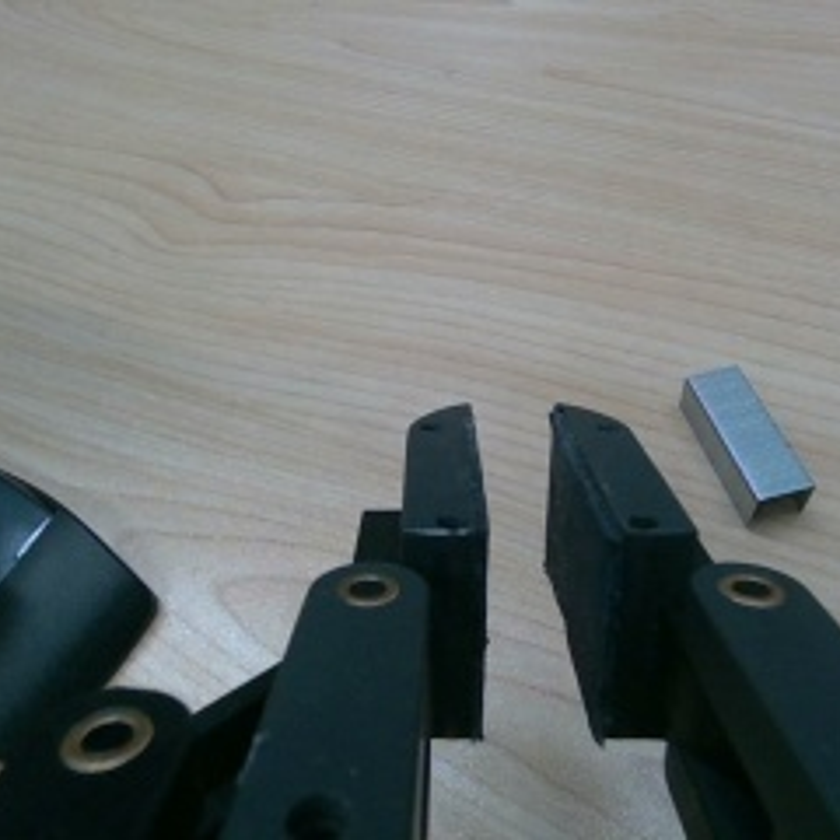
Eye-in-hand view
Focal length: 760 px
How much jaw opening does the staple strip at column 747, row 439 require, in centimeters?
It measures about 1.5 cm.
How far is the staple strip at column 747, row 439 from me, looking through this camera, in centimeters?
Its depth is about 15.9 cm.
